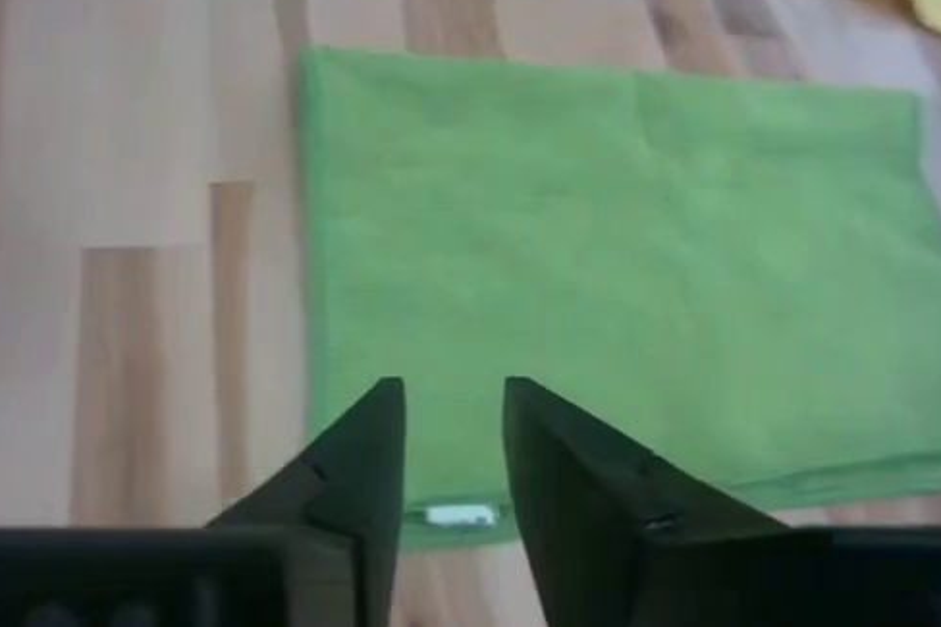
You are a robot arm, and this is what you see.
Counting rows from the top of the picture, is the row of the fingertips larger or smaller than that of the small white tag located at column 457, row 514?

smaller

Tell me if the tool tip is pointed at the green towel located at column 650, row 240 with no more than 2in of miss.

no

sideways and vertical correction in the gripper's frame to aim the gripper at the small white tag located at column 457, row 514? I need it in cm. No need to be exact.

1cm to the right; 8cm down

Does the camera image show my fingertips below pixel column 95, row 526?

no

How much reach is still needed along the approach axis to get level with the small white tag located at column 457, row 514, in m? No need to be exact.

around 0.07m

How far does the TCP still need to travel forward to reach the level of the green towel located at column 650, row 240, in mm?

around 161mm

